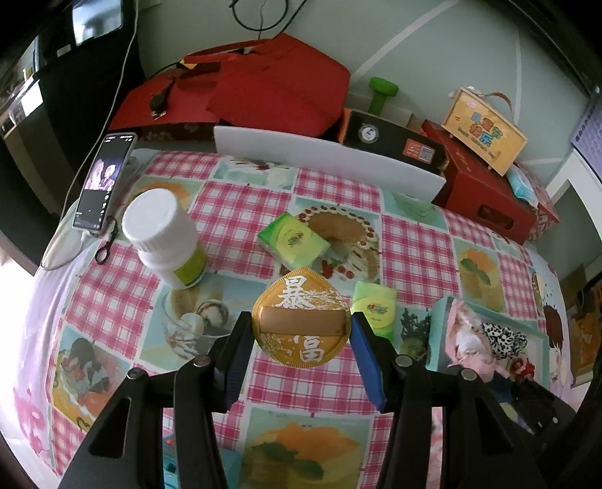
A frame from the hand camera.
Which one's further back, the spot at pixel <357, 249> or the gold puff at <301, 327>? The spot at pixel <357, 249>.
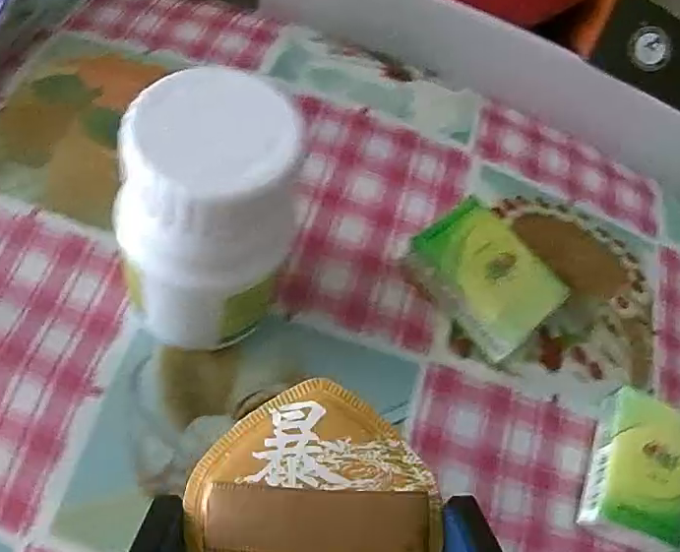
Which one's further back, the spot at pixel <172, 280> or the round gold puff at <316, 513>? The spot at pixel <172, 280>.
